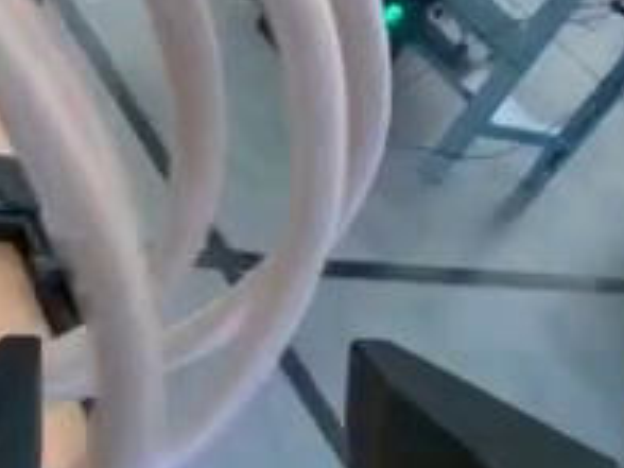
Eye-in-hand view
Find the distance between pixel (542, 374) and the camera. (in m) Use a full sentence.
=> The distance from the camera to pixel (542, 374) is 2.95 m.
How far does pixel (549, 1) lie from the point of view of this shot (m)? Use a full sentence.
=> Pixel (549, 1) has a depth from the camera of 3.41 m.
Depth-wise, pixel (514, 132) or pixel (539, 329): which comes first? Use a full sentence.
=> Comparing pixel (514, 132) with pixel (539, 329), the nearer to the camera is pixel (539, 329).
